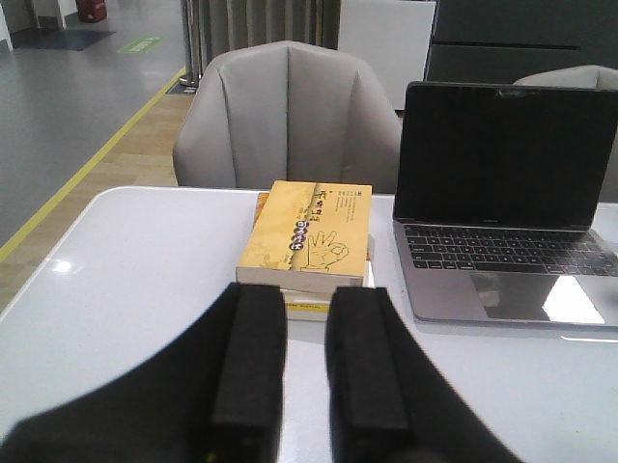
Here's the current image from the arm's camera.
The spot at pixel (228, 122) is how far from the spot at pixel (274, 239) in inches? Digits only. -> 20
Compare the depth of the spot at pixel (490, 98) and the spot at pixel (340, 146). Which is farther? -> spot at pixel (340, 146)
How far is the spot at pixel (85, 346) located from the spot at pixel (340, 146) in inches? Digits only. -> 27
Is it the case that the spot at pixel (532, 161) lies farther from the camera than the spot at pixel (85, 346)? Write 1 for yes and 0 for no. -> 1
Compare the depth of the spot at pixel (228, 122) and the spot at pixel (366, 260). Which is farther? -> spot at pixel (228, 122)
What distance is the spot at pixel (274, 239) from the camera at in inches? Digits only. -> 23
